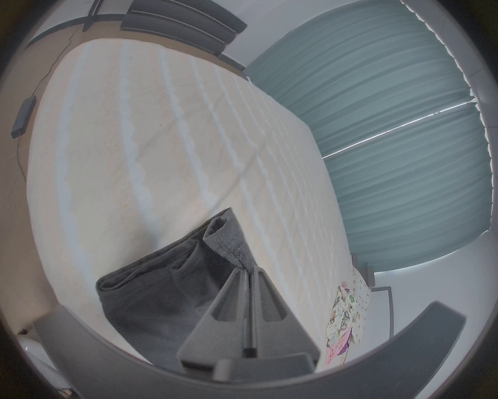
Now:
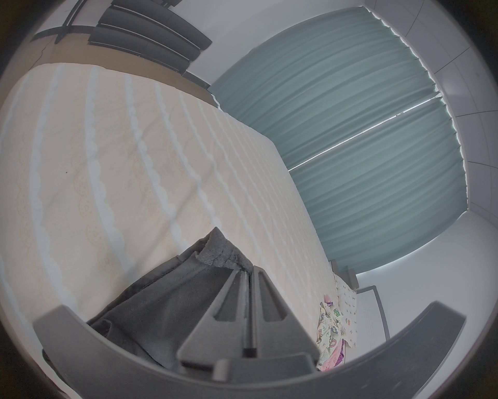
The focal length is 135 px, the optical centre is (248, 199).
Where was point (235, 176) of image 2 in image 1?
[281, 152]
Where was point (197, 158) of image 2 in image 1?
[254, 132]
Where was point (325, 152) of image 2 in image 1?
[360, 142]
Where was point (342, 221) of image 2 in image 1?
[370, 216]
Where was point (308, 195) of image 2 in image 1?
[339, 184]
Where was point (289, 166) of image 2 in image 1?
[324, 153]
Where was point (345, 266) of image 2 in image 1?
[365, 262]
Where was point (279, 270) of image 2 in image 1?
[310, 240]
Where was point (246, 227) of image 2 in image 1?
[289, 196]
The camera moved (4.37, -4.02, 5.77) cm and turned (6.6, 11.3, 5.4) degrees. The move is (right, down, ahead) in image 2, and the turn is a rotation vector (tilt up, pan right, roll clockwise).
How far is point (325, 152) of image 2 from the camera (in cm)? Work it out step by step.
Same point in image 1: (360, 142)
Lens distortion: too large to triangulate
Depth by eye ≈ 129.7 cm
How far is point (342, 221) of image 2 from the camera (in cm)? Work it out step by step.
Same point in image 1: (370, 216)
Lens distortion: too large to triangulate
Depth by eye ≈ 139.5 cm
